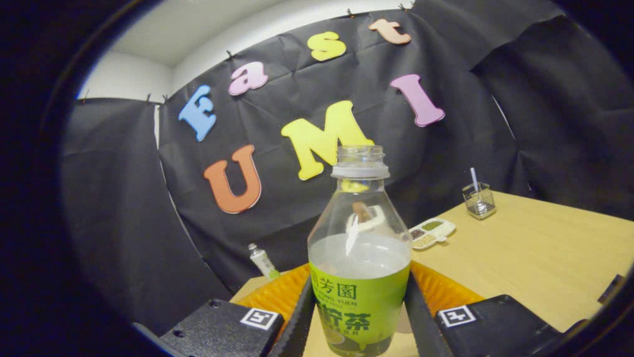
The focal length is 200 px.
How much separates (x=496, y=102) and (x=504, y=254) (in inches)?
34.76

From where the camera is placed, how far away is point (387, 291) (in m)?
0.085

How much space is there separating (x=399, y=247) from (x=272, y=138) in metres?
0.846

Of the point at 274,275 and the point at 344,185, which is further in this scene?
the point at 274,275

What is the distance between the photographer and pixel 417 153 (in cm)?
72.1

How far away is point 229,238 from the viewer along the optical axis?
85.5 centimetres

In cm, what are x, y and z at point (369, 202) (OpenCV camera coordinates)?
(2.7, 1.4, 10.0)

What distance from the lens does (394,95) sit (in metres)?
0.753

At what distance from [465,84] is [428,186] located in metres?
0.631

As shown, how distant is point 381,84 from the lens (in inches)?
30.47

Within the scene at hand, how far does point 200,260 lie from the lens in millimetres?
811

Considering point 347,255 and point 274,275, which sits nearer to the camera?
point 347,255

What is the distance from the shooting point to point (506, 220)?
0.339m

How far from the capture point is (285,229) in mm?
817

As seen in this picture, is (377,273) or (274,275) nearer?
(377,273)

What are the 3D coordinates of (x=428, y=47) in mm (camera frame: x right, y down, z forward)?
(536, -815, 712)

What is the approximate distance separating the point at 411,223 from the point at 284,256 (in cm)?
56.5
